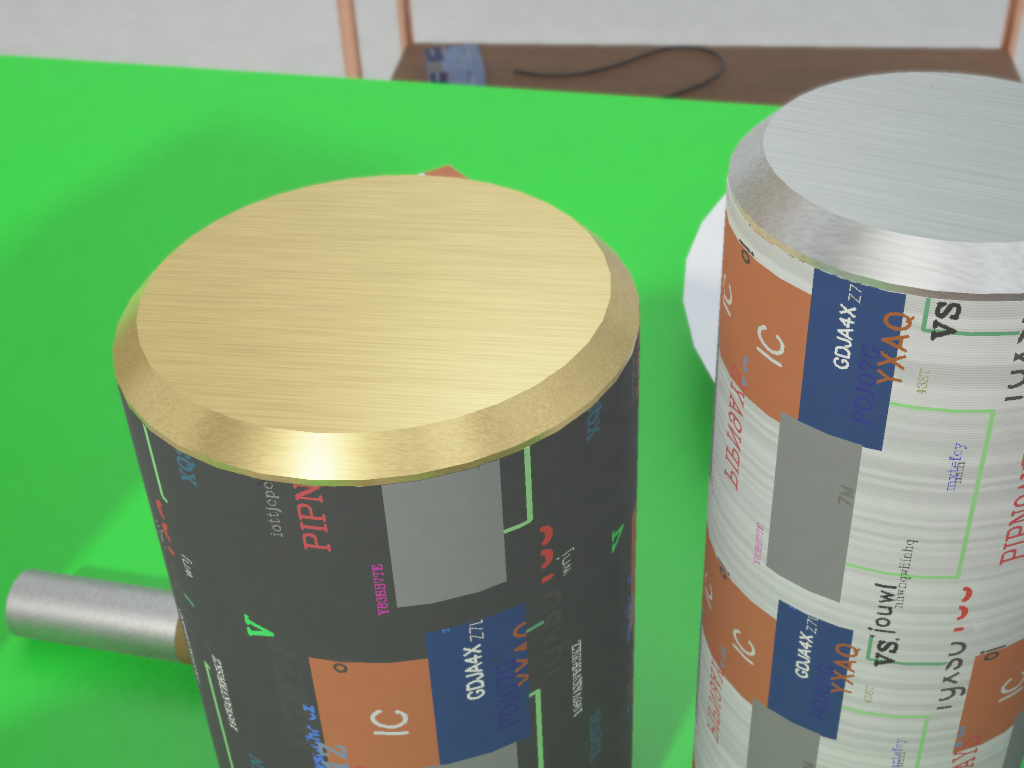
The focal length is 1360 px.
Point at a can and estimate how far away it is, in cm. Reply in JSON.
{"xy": [396, 476], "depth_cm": 16.3}
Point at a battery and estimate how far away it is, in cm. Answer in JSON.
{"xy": [97, 615], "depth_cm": 27.7}
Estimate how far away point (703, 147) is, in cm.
45.8
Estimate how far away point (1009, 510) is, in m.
0.166
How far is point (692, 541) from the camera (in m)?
0.305
